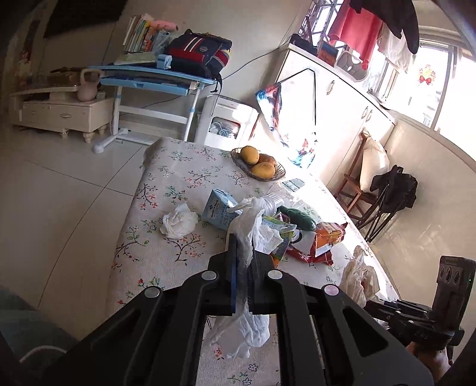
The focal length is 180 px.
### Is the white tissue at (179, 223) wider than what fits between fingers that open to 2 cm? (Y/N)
Y.

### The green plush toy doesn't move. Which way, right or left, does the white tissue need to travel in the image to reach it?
Right.

